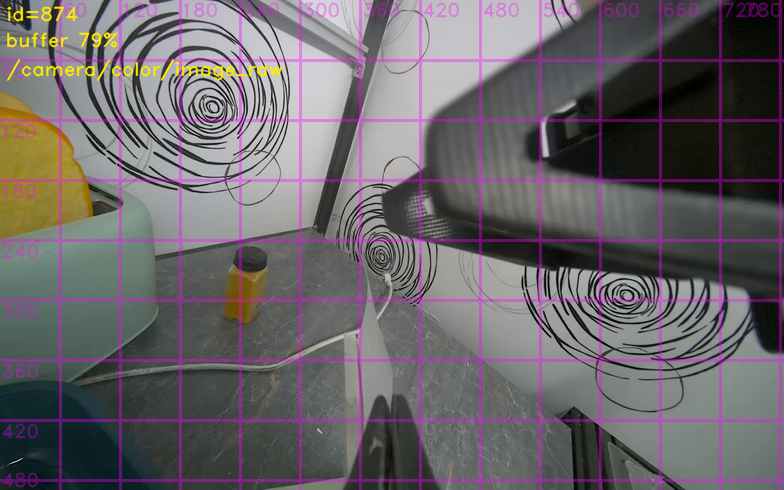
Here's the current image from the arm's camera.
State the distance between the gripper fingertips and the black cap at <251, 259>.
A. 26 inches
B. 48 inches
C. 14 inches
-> C
